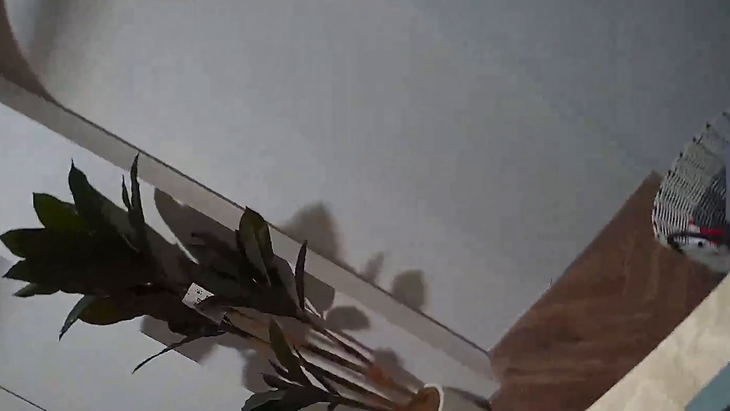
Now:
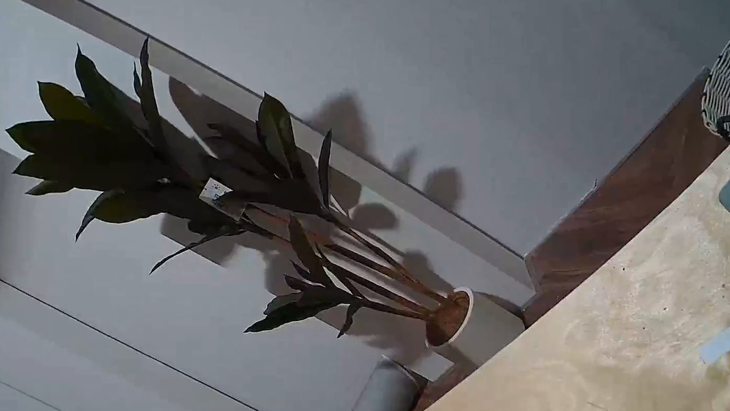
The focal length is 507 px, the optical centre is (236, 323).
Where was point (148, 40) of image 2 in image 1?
[137, 155]
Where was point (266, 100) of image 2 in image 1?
[247, 213]
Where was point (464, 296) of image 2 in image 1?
[434, 392]
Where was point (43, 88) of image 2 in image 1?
[37, 198]
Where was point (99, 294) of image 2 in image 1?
[73, 388]
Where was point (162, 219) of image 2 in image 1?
[144, 321]
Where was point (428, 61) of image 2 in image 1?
[393, 176]
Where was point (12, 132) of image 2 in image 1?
[4, 237]
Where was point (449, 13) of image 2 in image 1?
[412, 132]
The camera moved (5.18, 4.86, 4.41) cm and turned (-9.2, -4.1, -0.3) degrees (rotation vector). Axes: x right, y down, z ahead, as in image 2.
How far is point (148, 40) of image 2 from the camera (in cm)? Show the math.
In image 1: (137, 155)
Lens distortion: too large to triangulate
Depth by eye: about 143.9 cm
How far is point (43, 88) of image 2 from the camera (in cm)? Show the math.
In image 1: (37, 198)
Lens distortion: too large to triangulate
Depth by eye: about 111.1 cm
